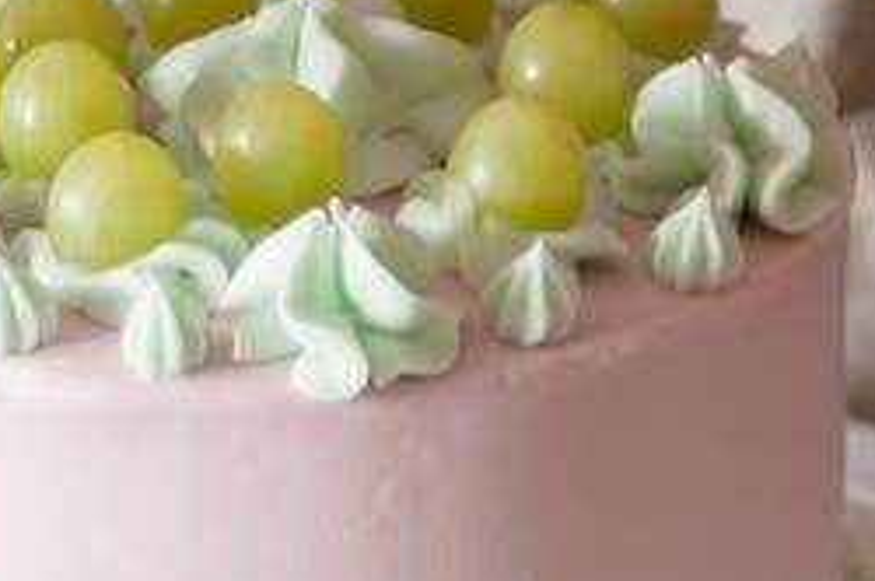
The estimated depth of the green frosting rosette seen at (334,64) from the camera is 96.4 centimeters.
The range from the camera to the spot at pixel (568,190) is 94.4 centimeters.
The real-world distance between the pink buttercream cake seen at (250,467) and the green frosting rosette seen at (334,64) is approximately 6.8 centimeters.
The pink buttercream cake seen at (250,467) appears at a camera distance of 92.2 centimeters.
